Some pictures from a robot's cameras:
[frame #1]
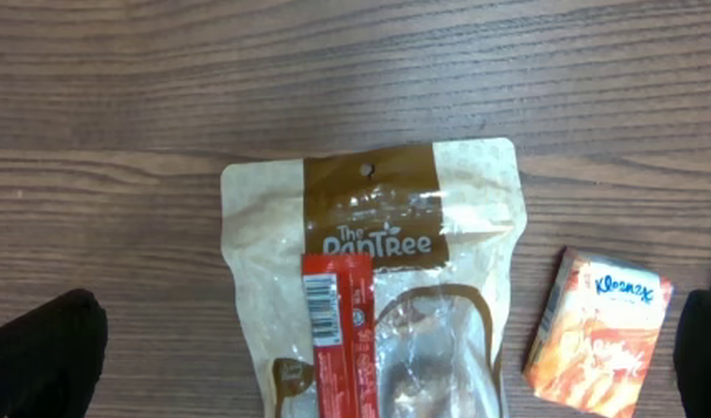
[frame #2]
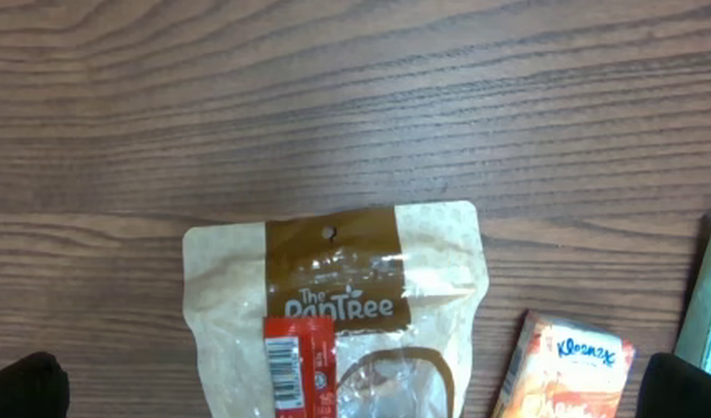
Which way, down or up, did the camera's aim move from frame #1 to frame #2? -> up
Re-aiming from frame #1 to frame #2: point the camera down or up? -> up
